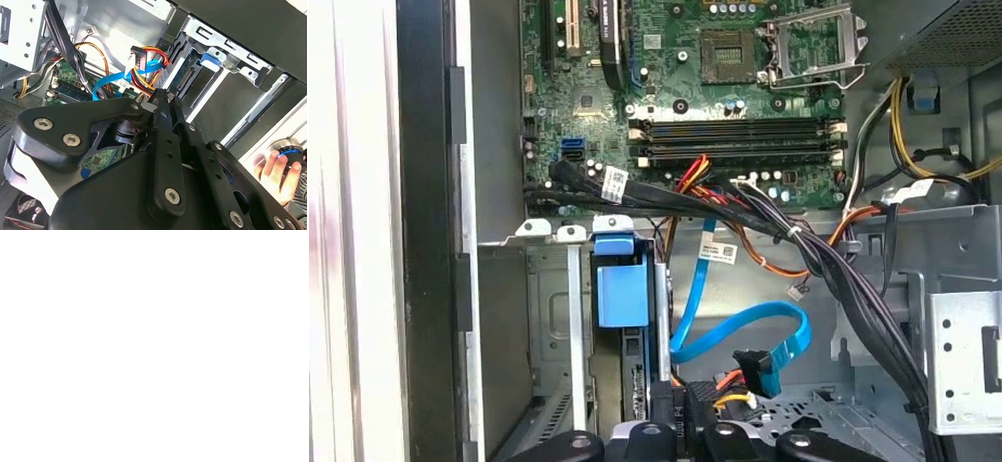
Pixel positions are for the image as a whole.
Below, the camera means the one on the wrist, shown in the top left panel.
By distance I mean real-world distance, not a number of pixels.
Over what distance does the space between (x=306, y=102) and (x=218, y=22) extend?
336 millimetres

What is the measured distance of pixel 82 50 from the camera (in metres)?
0.306

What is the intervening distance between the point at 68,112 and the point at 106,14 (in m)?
0.254

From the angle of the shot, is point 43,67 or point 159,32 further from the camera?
point 43,67

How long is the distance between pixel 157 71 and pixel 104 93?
0.275 ft

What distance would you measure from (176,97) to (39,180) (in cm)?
11.7

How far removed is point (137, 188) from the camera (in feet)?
0.221

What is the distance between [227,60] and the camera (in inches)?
6.65

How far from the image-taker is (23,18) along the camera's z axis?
0.471 ft

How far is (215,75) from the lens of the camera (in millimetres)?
174

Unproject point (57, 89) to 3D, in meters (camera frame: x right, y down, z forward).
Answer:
(-0.156, -0.041, 0.309)

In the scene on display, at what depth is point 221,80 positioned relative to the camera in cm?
17.4

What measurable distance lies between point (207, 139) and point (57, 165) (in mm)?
231

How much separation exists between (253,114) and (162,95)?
94 millimetres

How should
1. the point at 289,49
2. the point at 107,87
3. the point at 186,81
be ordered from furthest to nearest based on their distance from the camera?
the point at 107,87
the point at 186,81
the point at 289,49

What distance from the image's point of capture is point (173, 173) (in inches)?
2.85

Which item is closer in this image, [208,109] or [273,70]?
[273,70]

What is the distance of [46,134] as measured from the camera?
6.6cm

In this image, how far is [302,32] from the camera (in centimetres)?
13.4

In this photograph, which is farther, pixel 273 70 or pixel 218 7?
pixel 273 70

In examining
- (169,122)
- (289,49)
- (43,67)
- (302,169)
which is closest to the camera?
(169,122)

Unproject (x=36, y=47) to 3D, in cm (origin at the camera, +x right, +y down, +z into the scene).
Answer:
(-9.6, -5.6, 15.6)

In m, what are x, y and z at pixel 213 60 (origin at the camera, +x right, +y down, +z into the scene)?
(0.050, -0.044, 0.158)
